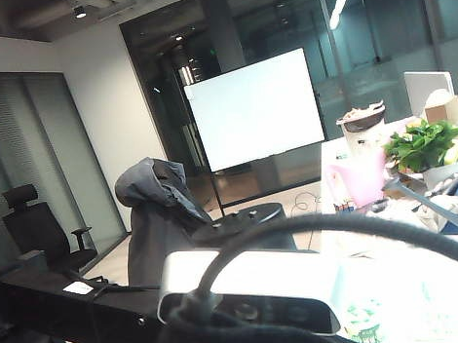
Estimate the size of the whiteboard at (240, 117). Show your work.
Actual size ≈ 118.2 cm
Edge pixels: (199, 131), (313, 94)
Size in pixels = sqrt((313 - 199)^2 + (131 - 94)^2) = 120 px
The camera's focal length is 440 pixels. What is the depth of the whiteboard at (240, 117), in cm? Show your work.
Distance from the camera = focal length * actual size / size in pixels = 440 * 118.2 / 120 = 433.4 cm
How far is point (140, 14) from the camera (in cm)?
542.8
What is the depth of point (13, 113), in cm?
464.3
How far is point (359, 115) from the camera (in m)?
2.53
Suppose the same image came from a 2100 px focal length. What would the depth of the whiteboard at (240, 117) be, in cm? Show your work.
Distance from the camera = focal length * actual size / size in pixels = 2100 * 118.2 / 120 = 2068.5 cm
